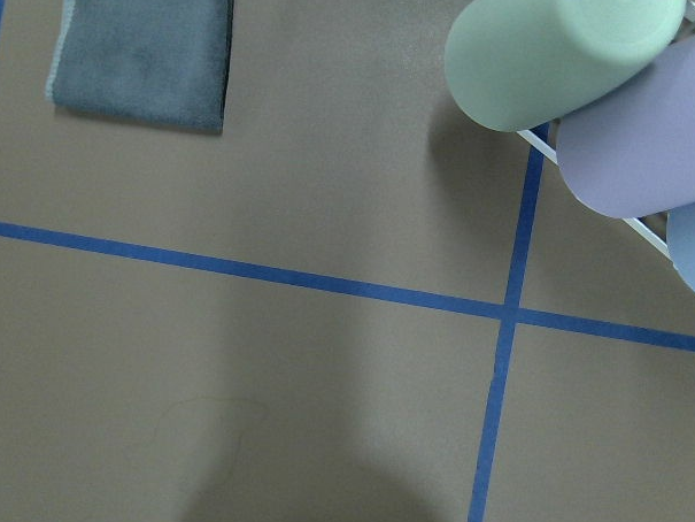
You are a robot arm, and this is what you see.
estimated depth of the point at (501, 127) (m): 0.299
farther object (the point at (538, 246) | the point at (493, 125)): point at (538, 246)
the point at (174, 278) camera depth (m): 0.376
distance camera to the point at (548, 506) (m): 0.355
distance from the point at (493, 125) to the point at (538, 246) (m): 0.098
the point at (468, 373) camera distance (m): 0.359
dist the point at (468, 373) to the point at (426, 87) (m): 0.195
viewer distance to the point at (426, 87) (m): 0.361
